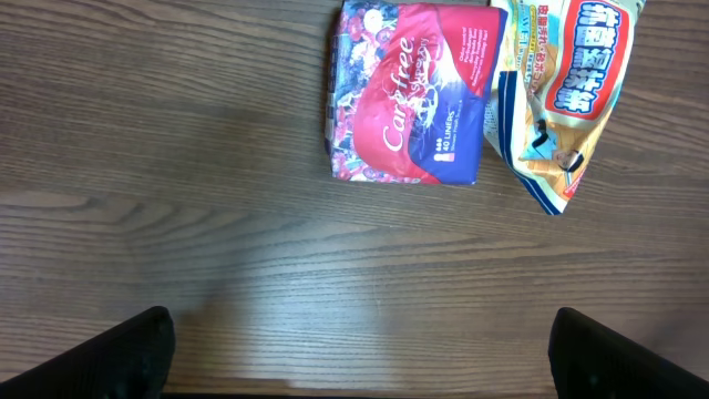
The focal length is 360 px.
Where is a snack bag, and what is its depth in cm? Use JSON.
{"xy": [565, 51], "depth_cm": 27.1}
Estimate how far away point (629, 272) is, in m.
0.40
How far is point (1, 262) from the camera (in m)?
0.31
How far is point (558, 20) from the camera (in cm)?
26.9
